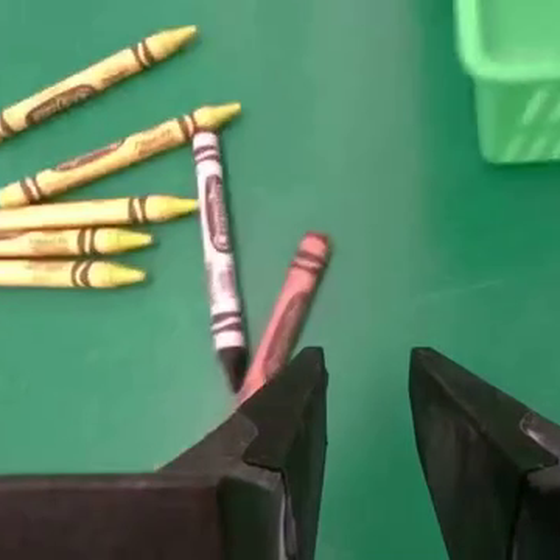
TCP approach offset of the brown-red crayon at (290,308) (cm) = 4.5
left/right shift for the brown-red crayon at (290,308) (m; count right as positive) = -0.019
